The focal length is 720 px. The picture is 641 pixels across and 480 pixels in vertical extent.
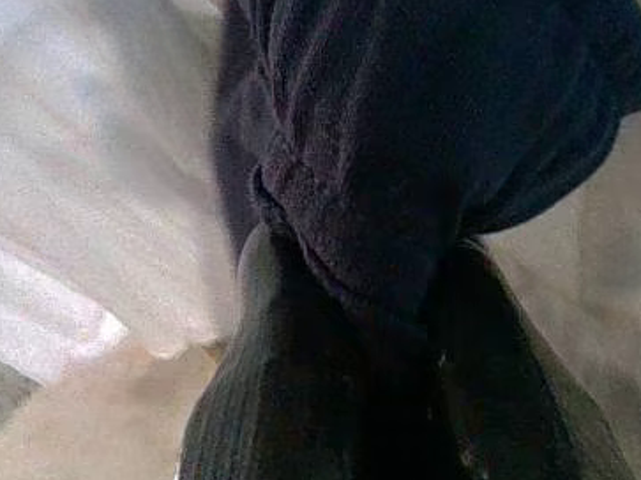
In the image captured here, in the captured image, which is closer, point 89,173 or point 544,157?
point 544,157

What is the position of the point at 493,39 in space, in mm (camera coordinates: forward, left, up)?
(66, -16, 19)

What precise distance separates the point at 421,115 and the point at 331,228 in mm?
14

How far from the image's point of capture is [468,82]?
0.066 m

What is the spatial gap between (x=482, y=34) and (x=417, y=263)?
23 millimetres

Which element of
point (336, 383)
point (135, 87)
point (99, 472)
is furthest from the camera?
point (99, 472)

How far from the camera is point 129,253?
1.985 ft

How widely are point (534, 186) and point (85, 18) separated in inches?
17.17

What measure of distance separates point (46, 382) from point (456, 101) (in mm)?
912

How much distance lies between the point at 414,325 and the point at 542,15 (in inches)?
1.27

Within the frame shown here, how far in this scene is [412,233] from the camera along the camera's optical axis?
0.066 metres

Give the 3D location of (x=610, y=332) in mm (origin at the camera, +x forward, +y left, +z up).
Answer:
(719, -294, -94)

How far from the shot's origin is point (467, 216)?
7.2 centimetres

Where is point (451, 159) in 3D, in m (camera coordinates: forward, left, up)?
(0.067, -0.012, 0.008)

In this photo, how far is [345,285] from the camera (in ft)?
0.218

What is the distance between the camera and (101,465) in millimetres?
826

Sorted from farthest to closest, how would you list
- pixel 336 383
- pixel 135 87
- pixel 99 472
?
pixel 99 472 > pixel 135 87 > pixel 336 383

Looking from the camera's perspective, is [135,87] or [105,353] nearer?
[135,87]

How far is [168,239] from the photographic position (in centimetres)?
60.8

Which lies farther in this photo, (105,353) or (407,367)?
(105,353)

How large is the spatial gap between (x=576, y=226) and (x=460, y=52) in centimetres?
75.5

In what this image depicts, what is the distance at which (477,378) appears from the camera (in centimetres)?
6.1

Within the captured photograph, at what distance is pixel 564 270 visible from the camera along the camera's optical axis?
2.478 ft
